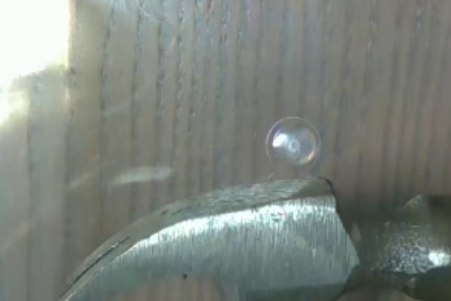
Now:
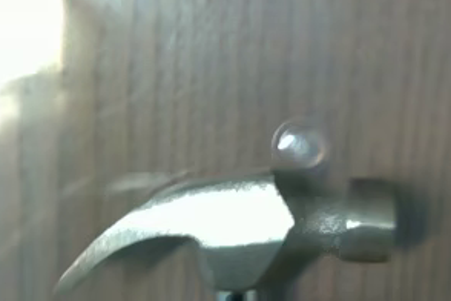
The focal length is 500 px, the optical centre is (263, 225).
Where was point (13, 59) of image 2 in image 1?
[22, 58]
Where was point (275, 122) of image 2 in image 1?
[269, 121]
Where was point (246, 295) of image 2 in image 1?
moved
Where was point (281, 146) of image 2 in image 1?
[275, 144]
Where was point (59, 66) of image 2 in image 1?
[66, 65]
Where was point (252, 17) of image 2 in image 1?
[249, 21]
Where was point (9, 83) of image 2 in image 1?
[19, 80]
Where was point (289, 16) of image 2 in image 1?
[283, 20]
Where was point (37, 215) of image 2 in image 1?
[44, 207]
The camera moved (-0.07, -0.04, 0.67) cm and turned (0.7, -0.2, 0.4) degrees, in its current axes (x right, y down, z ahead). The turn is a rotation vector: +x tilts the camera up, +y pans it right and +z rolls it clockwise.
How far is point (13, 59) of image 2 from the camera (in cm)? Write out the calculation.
Same point in image 1: (22, 58)
Lens distortion: small
With the camera's turn undone = (22, 58) rotated by (-0.7, 0.2, -0.4) degrees = (24, 67)
Shift in x = 24 - 13 = 11 px
Pixels from centre = 24 - 263 = -239 px
Depth = (focal length * move right - pixels from centre * move ahead) / shift = (500 * (-0.07) - (-239) * 0.67) / 11 = (-35 - (-160.13)) / 11 = 125.13 / 11 = 11.4 cm
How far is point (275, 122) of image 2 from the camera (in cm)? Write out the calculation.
Same point in image 1: (269, 121)
Lens distortion: small
With the camera's turn undone = (269, 121) rotated by (-0.7, 0.2, -0.4) degrees = (270, 127)
Shift in x = 270 - 275 = -5 px, too small to triangulate
Depth: about 10.6 cm
